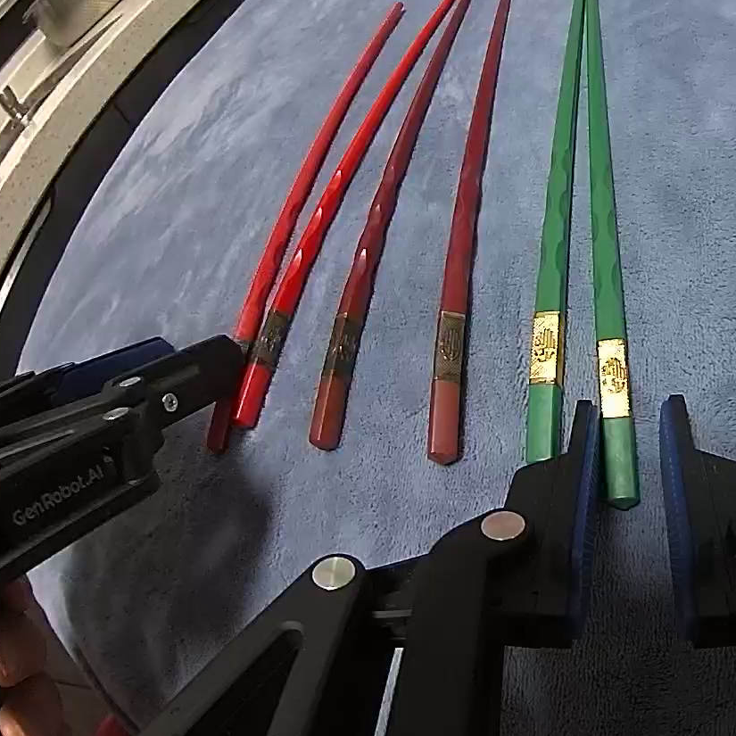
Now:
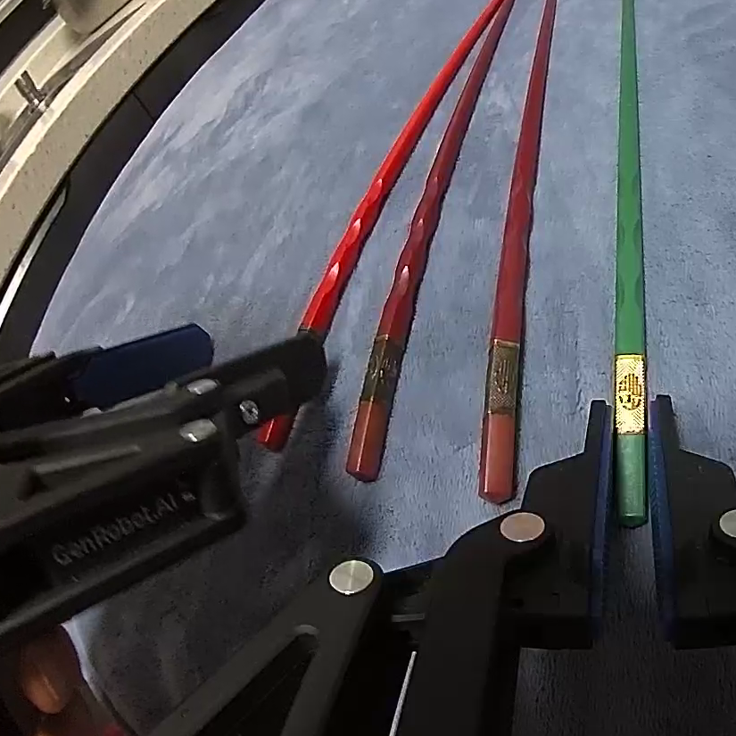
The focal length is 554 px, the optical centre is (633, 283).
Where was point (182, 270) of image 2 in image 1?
[162, 268]
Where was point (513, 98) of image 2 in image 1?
[466, 89]
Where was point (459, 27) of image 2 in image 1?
[419, 24]
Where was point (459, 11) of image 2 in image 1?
[420, 9]
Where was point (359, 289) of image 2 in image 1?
[323, 273]
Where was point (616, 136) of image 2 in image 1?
[561, 120]
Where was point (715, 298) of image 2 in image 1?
[648, 265]
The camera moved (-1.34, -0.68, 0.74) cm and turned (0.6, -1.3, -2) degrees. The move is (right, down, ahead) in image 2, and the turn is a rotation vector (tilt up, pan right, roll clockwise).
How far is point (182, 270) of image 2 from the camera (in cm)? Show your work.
Match in image 1: (162, 268)
Lens distortion: too large to triangulate
Depth by eye ≈ 18.6 cm
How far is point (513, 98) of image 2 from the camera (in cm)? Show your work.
Match in image 1: (466, 89)
Lens distortion: too large to triangulate
Depth by eye ≈ 20.2 cm
